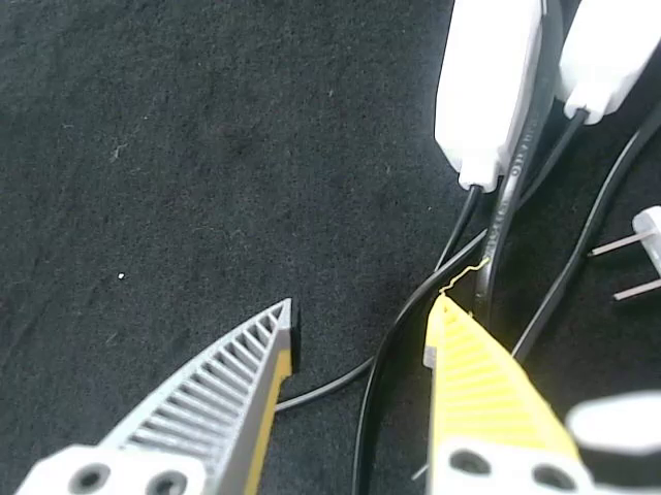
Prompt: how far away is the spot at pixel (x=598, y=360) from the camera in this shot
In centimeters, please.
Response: 12.8

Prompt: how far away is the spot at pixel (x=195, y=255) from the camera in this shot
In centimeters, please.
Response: 17.2

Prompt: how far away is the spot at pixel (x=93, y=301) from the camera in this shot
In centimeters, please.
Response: 18.3

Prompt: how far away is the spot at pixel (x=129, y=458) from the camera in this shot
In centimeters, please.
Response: 7.4

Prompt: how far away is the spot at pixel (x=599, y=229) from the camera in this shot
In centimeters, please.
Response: 13.4

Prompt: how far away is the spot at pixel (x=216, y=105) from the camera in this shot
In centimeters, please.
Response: 18.1

